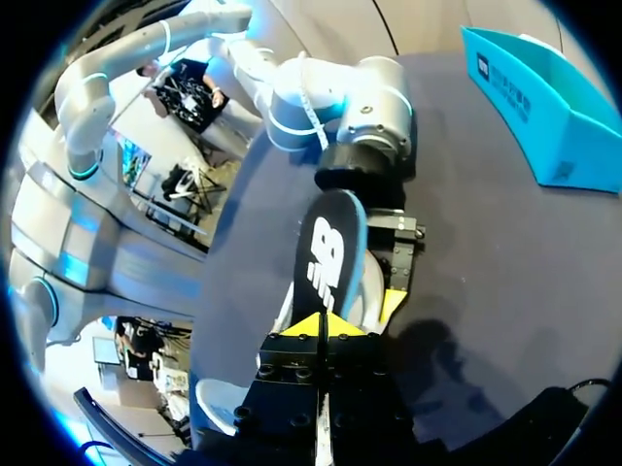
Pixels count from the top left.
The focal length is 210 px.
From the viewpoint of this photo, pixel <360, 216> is 4.2 inches away.
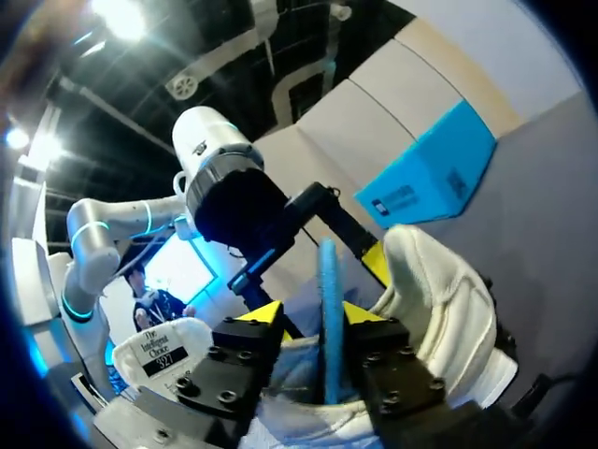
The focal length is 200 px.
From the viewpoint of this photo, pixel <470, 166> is 10.9 inches away.
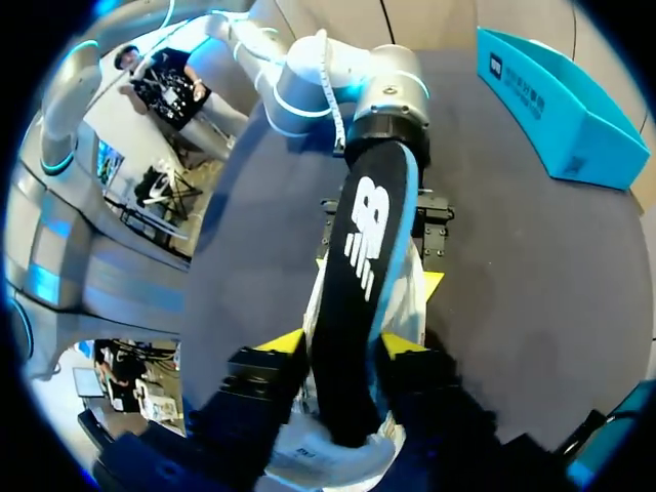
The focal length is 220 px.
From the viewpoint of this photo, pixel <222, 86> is 44.1 inches away.
